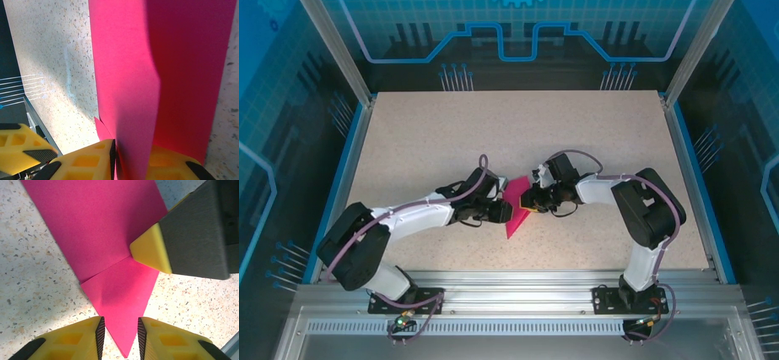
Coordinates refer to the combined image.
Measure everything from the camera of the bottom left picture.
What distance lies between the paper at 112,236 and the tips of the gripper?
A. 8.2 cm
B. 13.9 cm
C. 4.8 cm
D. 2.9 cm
A.
